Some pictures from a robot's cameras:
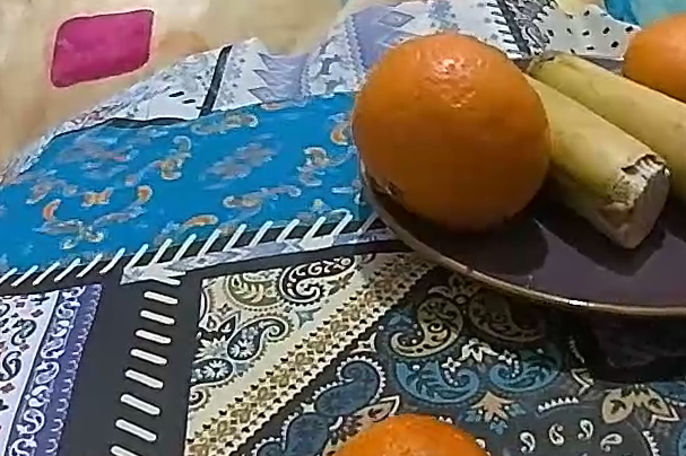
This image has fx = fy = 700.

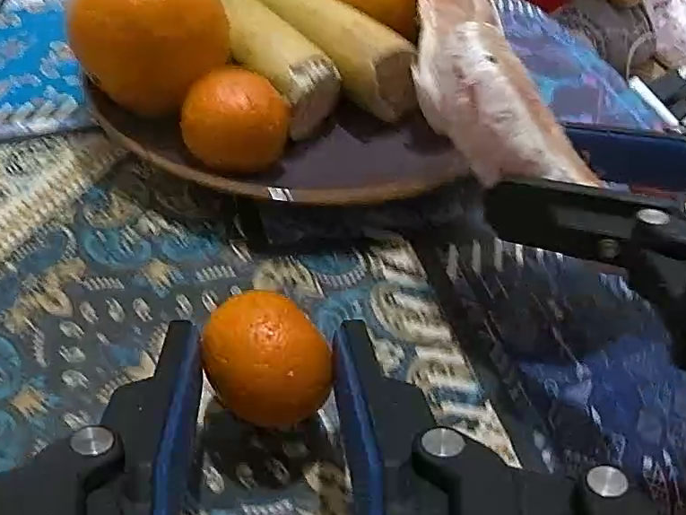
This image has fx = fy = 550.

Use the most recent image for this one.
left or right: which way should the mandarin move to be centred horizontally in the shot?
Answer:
right
